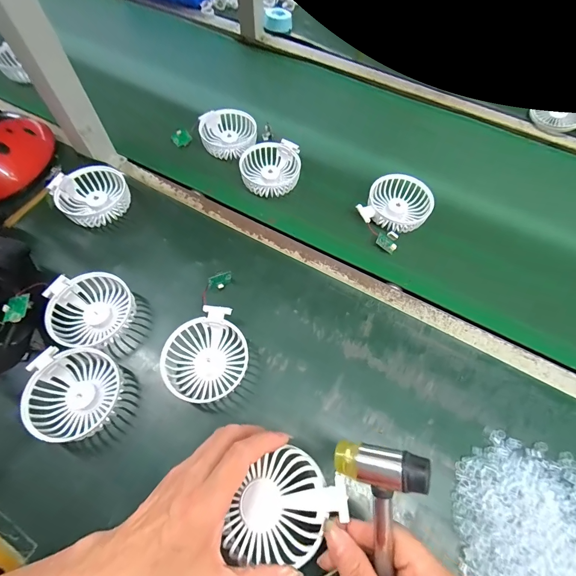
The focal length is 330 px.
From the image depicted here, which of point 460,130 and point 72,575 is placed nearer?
point 72,575

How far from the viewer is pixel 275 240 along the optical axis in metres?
0.455

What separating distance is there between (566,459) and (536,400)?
0.059 m

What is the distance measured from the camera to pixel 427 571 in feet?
0.659

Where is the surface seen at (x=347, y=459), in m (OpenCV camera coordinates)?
(0.040, 0.117, 0.220)

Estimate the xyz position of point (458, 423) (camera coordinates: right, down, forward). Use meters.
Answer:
(0.182, 0.145, 0.346)

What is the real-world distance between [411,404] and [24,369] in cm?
40.2

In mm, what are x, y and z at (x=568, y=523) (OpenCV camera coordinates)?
(255, 214, 291)

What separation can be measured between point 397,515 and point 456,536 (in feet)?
0.182

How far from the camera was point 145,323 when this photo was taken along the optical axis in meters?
0.403

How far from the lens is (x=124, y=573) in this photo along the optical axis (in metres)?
0.201

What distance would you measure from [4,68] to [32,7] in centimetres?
35.6

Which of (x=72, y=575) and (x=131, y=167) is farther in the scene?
(x=131, y=167)

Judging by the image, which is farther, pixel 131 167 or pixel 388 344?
pixel 131 167

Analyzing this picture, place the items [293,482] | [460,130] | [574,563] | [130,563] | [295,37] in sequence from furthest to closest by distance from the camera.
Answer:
1. [295,37]
2. [460,130]
3. [574,563]
4. [293,482]
5. [130,563]

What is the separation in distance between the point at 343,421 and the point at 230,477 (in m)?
0.151

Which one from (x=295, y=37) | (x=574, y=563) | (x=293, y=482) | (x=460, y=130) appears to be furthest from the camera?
(x=295, y=37)

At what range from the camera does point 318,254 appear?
444 millimetres

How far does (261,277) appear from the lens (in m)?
0.426

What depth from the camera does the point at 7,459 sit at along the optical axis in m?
0.336

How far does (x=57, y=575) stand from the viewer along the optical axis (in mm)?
214

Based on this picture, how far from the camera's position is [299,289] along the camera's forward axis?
41.4 centimetres

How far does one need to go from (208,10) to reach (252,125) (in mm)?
411
